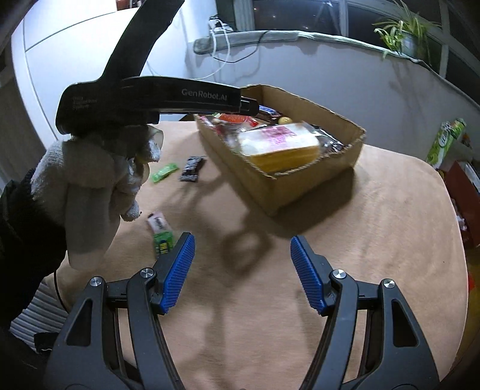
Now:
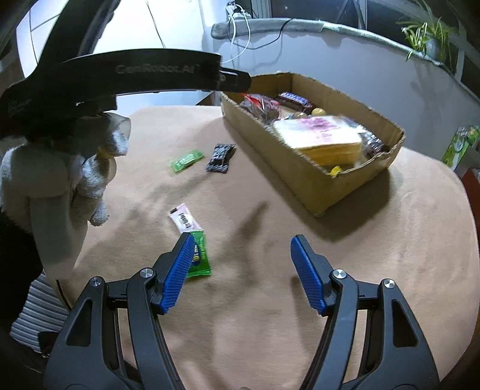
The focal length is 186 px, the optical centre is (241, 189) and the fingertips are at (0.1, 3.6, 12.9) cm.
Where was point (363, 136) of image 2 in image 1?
[322, 139]
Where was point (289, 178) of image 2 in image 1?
[247, 182]
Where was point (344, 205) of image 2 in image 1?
[302, 205]
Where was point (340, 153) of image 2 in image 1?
[295, 157]
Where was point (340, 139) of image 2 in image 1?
[296, 144]
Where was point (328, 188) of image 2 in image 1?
[273, 189]
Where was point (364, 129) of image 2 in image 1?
[324, 133]
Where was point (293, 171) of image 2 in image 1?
[247, 176]
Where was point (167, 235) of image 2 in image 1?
[145, 236]
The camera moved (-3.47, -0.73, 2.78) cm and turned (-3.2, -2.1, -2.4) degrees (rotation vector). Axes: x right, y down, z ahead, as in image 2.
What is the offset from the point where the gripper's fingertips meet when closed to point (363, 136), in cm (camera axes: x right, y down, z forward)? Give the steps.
Same point in image 1: (322, 139)
Lens distortion: too large to triangulate
Depth by eye ≈ 18.3 cm
Right of the camera ≈ 14.9 cm
Down from the camera ≈ -6.4 cm
Offset = (right, down, depth) - fingertips = (14.9, -6.4, 18.3) - (0.1, 3.6, 12.9) = (14.8, -10.0, 5.4) cm
Is that point where the fingertips would close? no
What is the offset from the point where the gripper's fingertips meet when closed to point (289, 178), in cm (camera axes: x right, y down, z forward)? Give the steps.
Same point in image 1: (247, 182)
Lens distortion: small
Corrected for the turn = (247, 182) rotated by (3.2, 2.1, 2.4) degrees = (254, 172)
Disparity in x = 254 - 289 = -35 px
Pixels from centre = 254 - 241 = 13 px
Depth = (focal length · move right - pixels from centre · move ahead) / disparity = (186 · (-3.47) - 13 · 2.78) / (-35) = (-645.42 - 36.14) / (-35) = -681.56 / (-35) = 19.5 cm
Right of the camera ≈ 5.2 cm
Down from the camera ≈ -1.2 cm
Offset = (right, down, depth) - fingertips = (5.2, -1.2, 19.5) - (0.1, 3.6, 12.9) = (5.1, -4.8, 6.6) cm
Is that point where the fingertips would close? no
